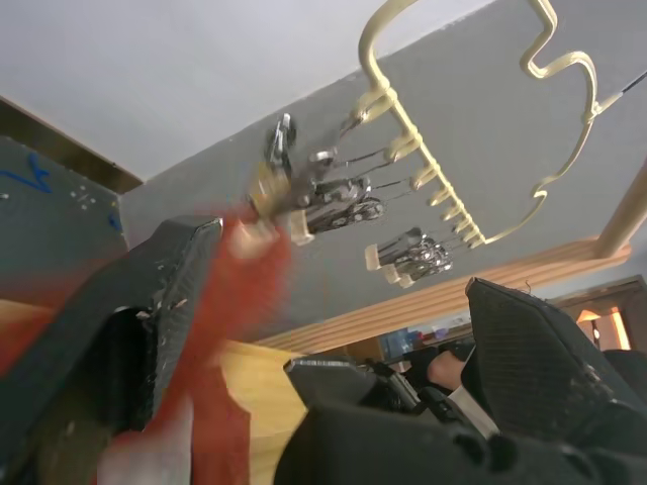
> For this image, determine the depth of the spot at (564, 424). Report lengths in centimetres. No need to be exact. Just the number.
7
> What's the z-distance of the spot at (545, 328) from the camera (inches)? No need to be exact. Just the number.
3
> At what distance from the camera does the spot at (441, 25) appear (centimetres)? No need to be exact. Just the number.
81
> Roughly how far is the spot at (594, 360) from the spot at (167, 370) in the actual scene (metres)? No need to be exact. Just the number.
0.08
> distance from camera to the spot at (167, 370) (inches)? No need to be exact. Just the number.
3
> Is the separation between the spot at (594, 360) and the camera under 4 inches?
yes
